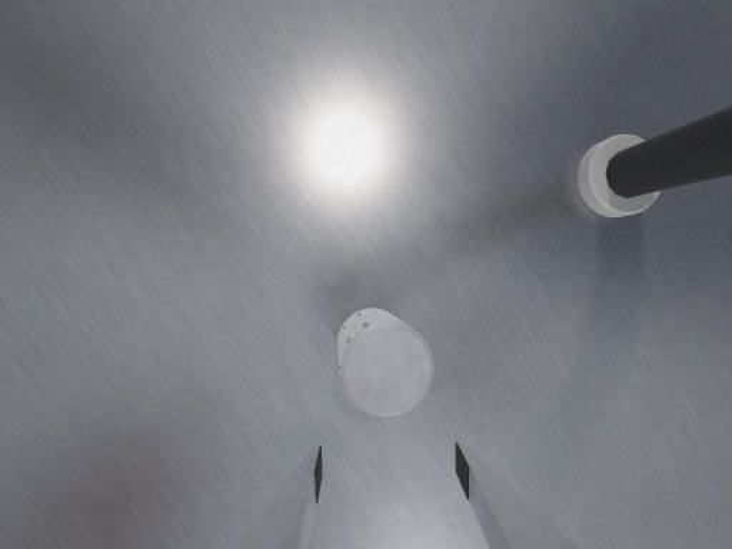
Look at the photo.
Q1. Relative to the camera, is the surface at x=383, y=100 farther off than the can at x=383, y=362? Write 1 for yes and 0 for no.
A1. 1

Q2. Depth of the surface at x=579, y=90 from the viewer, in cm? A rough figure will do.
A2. 40 centimeters.

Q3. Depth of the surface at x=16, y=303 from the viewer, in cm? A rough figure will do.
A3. 34 centimeters.

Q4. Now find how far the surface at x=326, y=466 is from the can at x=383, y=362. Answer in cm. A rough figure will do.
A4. 18 centimeters.

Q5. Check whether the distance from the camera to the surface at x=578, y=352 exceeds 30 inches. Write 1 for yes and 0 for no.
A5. 0

